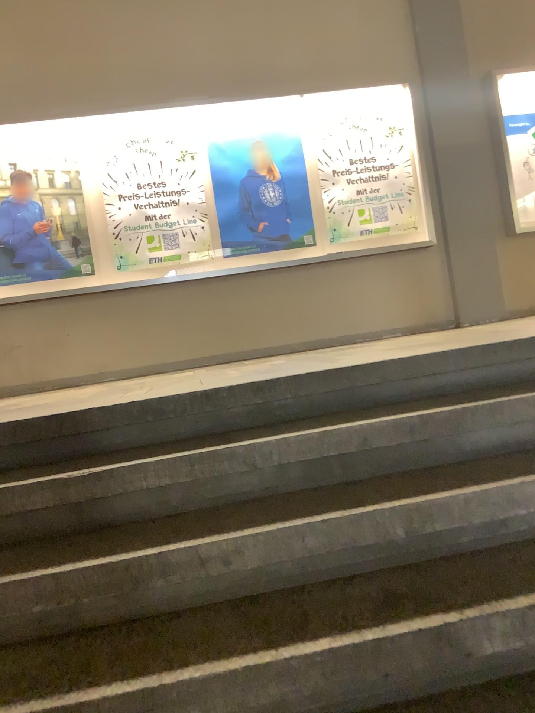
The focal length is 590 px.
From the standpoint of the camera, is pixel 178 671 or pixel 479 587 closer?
pixel 178 671

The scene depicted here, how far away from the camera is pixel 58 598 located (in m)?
1.40

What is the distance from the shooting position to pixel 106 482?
5.53 feet

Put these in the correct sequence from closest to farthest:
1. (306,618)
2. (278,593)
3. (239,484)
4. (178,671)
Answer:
1. (178,671)
2. (306,618)
3. (278,593)
4. (239,484)

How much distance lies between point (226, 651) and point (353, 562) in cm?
44

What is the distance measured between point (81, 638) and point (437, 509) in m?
0.91

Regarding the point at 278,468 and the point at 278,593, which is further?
the point at 278,468

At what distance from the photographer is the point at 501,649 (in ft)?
4.04

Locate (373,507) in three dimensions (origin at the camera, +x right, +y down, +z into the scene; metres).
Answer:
(0.27, 0.40, 1.48)

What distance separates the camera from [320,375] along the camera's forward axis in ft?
6.83

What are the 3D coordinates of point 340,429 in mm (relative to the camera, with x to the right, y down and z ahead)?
(221, 241, 1777)

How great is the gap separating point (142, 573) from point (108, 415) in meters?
0.70

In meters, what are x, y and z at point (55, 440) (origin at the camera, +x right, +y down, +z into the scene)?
(-0.69, 0.30, 1.94)

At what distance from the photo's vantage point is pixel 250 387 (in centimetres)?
205

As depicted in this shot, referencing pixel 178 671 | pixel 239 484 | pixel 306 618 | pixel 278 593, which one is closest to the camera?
pixel 178 671

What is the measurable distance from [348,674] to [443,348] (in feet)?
4.19

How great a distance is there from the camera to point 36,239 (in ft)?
16.1

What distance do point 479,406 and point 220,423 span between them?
0.85 metres

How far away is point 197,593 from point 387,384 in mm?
1001

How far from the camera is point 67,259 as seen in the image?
4.97 m

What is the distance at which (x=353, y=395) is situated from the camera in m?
2.08

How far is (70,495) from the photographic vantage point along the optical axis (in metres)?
1.68
